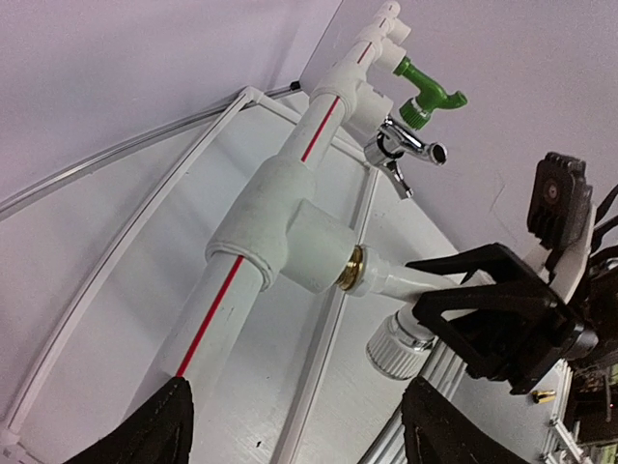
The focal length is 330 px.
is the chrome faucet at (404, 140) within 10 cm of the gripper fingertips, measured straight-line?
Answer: No.
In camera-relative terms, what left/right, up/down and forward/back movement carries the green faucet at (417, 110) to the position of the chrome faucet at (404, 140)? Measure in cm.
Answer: Left: 5.9 cm, down: 7.4 cm, back: 11.2 cm.
